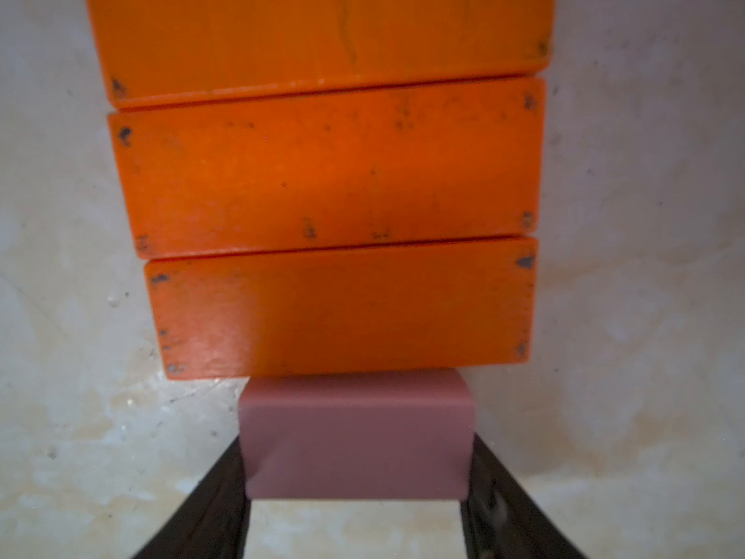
Question: Relative move from jaws to the pink block at (x=357, y=436)? (Unit: cm)
Answer: right by 0.2, up by 1.9, back by 0.8

